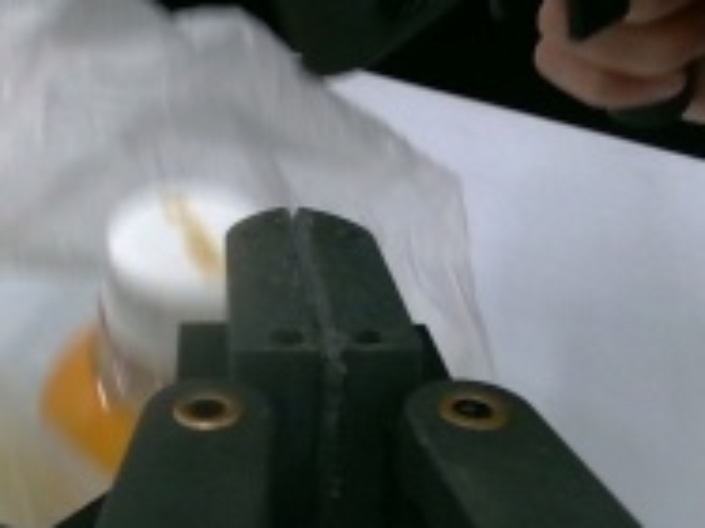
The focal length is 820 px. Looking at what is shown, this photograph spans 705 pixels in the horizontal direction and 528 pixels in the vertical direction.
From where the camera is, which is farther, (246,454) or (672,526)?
(672,526)

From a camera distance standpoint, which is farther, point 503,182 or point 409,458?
point 503,182

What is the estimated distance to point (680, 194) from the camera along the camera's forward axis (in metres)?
0.515

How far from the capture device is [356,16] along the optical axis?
0.165 m

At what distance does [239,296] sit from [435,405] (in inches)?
1.04

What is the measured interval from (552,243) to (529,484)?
399 millimetres

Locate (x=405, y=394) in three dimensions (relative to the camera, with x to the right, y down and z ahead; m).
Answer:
(0.005, 0.013, 0.083)

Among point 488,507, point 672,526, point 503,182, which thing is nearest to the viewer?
point 488,507

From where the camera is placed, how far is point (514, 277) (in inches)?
16.71

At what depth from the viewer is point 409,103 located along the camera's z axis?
0.549 m

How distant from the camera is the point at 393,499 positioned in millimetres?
80

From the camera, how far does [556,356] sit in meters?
0.385

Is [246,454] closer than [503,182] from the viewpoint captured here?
Yes

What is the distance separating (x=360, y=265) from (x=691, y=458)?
296 mm

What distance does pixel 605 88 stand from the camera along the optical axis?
0.245 metres

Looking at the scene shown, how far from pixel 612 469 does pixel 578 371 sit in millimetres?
51

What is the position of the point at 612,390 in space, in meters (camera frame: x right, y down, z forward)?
(0.109, 0.053, 0.375)

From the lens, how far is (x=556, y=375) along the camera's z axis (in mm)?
377

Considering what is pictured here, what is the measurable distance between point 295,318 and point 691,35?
7.29 inches

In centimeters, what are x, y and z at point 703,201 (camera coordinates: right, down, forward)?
(19.9, -3.7, 51.1)

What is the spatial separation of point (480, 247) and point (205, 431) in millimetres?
380

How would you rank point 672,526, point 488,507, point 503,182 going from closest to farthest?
point 488,507 < point 672,526 < point 503,182

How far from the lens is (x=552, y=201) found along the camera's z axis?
1.588 ft
